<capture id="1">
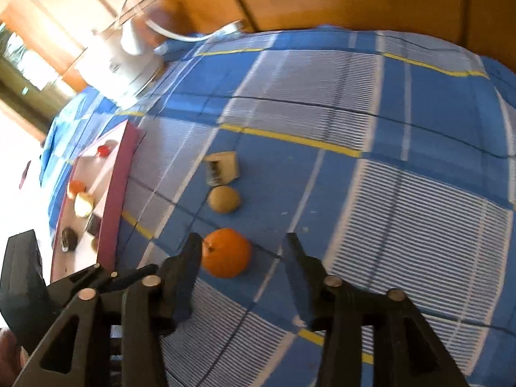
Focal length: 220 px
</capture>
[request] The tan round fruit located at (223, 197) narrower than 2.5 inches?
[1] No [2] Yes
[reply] [2]
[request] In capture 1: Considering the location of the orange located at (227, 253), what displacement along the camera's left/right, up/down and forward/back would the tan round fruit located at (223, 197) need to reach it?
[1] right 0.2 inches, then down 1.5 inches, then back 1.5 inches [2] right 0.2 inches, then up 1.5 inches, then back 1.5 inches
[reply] [1]
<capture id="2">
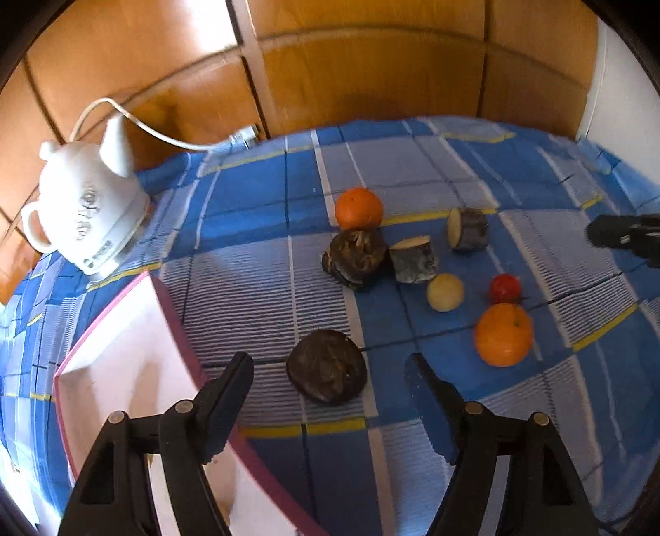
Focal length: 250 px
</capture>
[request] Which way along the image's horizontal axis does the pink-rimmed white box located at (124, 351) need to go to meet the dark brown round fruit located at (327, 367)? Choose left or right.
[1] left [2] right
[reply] [2]
